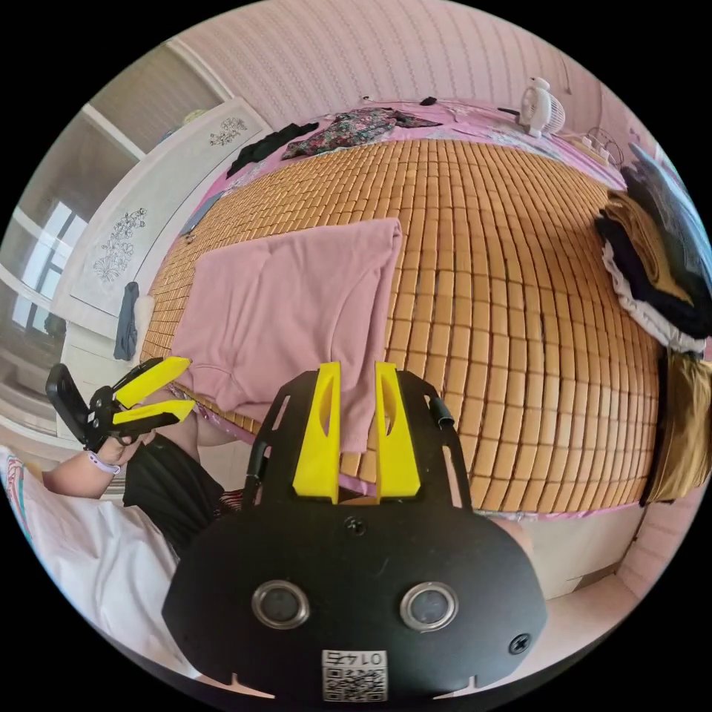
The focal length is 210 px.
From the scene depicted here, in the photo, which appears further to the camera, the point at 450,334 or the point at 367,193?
the point at 367,193

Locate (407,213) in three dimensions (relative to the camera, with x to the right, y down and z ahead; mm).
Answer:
(110, -311, 366)

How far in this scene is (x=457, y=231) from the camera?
1.037 ft

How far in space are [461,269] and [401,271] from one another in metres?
0.101

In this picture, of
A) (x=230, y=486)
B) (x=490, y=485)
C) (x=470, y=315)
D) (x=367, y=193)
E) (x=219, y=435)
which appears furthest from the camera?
(x=230, y=486)

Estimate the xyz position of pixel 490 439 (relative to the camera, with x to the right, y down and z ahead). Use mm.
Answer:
(175, 100, 225)

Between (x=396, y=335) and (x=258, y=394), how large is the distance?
0.784ft

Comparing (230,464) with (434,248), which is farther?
(230,464)

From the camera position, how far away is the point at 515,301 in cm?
25.6

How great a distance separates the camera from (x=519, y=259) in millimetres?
267

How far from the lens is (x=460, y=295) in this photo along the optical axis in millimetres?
285

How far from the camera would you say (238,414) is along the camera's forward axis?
1.170 ft

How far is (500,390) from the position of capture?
0.773ft

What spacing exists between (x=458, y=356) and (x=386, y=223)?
0.787ft

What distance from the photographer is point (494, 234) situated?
0.292 m

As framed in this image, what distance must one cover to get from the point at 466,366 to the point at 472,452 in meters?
0.114

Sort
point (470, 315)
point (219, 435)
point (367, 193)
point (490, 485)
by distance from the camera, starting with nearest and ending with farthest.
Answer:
point (490, 485) → point (470, 315) → point (367, 193) → point (219, 435)

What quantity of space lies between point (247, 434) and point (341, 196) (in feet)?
1.986

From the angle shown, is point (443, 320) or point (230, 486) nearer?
point (443, 320)

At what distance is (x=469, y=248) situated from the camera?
0.300m

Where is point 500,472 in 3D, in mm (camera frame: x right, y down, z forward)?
(190, 143, 208)

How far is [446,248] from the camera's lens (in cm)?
31.3

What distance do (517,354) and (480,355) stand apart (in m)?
0.057
